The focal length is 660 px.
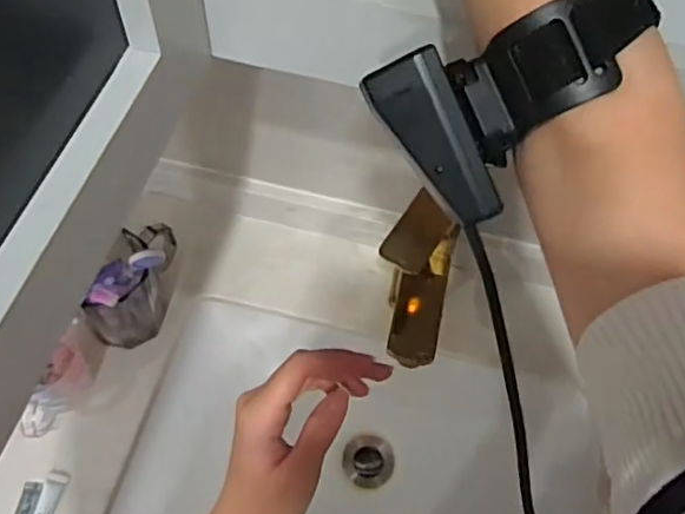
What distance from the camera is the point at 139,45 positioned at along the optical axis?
0.990ft

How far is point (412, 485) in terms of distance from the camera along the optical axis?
75.0 cm

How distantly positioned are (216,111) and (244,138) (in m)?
0.040

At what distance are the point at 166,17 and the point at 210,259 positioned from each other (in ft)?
1.388

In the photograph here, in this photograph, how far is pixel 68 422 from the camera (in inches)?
23.78

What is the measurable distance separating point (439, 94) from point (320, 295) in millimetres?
462

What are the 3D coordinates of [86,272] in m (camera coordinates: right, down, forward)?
(-0.114, 0.007, 0.295)

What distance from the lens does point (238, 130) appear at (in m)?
0.626

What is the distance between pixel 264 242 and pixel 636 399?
555mm

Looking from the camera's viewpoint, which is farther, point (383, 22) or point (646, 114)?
point (383, 22)

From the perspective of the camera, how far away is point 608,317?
207 millimetres

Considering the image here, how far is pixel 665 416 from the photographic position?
190 millimetres

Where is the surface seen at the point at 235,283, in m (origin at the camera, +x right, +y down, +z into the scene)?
(-0.113, 0.027, 0.695)

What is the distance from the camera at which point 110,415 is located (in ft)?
2.024

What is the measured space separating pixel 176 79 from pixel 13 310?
0.467 ft

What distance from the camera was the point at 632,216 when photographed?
20.6cm

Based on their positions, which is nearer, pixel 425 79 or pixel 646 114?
pixel 646 114

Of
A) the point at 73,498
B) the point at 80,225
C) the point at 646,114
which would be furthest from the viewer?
the point at 73,498

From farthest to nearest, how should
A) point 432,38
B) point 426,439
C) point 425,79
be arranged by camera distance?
point 426,439 > point 432,38 > point 425,79

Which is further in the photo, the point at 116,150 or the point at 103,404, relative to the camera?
the point at 103,404

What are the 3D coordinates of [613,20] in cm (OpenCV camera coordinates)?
(9.1, -7.9, 21.5)

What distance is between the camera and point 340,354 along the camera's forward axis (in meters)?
0.348

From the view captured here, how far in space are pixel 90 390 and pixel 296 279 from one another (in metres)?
0.226
